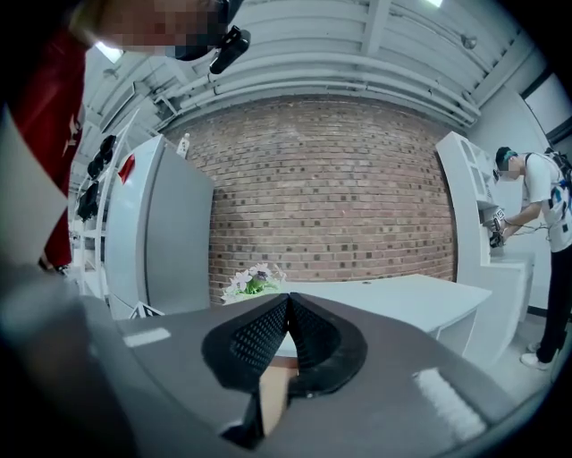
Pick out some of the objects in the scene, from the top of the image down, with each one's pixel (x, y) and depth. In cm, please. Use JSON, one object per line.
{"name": "white bottle", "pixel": [183, 146], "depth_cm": 66.0}
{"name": "white flower bouquet", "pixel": [257, 280], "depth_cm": 47.4}

